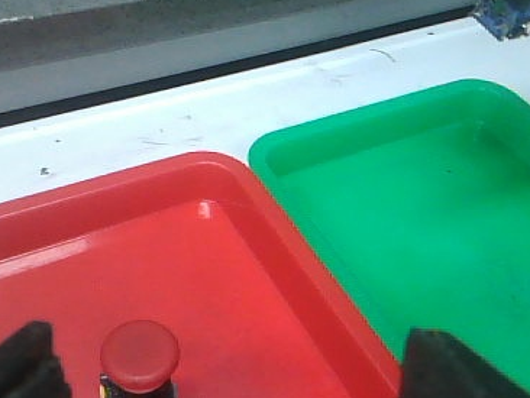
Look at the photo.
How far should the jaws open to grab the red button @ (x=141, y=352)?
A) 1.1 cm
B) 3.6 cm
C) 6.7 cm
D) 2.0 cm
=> B
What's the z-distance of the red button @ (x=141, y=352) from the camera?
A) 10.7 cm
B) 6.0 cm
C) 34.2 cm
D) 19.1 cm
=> C
